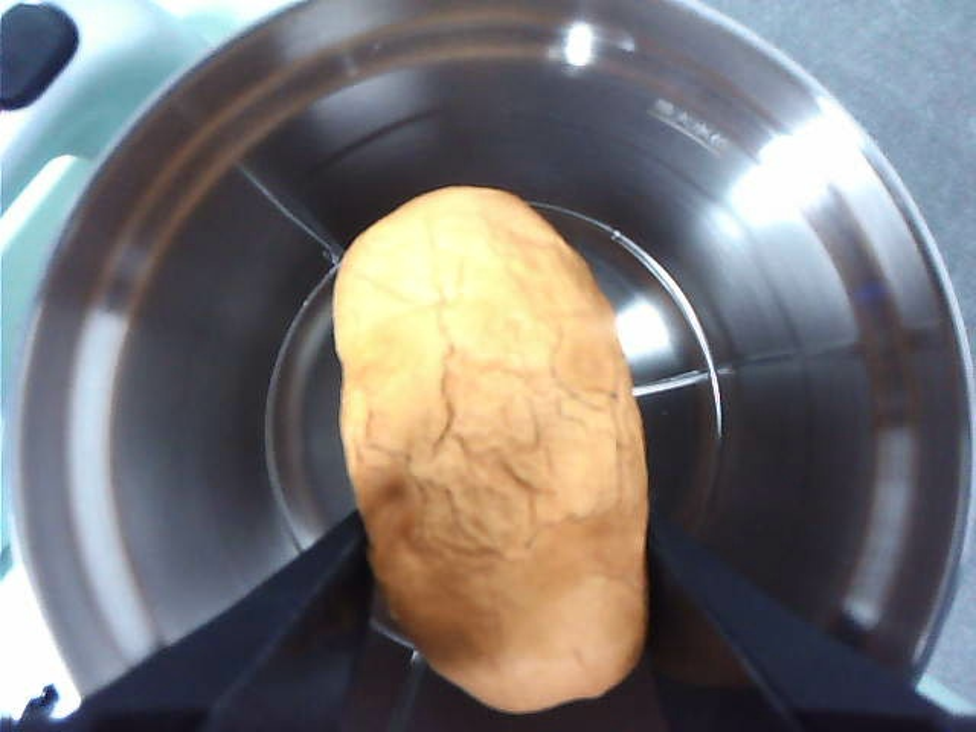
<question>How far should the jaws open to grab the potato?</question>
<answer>43 mm</answer>
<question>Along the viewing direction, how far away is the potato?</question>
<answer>96 mm</answer>
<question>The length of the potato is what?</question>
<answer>79 mm</answer>
